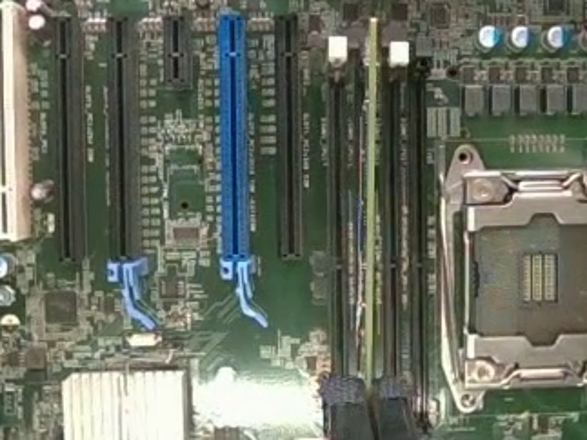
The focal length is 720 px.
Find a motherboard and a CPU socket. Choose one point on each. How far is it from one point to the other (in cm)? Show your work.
Motherboard: pixel (262, 153), depth: about 27.2 cm
CPU socket: pixel (542, 308), depth: about 27.5 cm
Offset in the image plane: about 12.3 cm
Depth offset = 27.5 - 27.2 = 0.3 cm
Distance = sqrt(offset in the image plane^2 + depth offset^2) = sqrt(12.3^2 + 0.3^2) = 12.3 cm
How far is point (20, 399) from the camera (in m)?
0.269
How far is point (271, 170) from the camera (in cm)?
27.2
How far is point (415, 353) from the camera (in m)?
0.275
